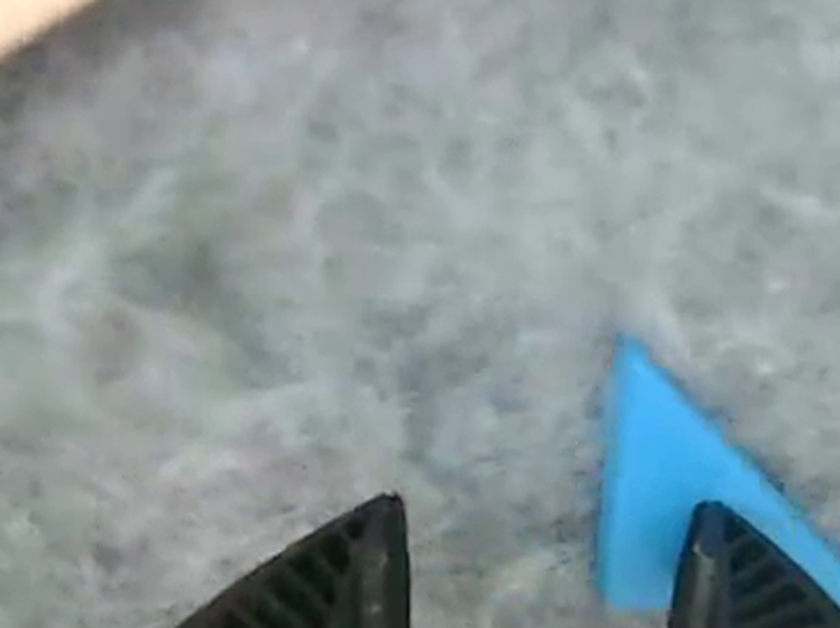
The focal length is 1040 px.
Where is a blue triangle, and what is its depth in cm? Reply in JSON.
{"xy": [673, 461], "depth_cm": 12.9}
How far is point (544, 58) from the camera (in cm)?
10.6
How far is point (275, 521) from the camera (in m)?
0.130
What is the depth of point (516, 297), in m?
0.118
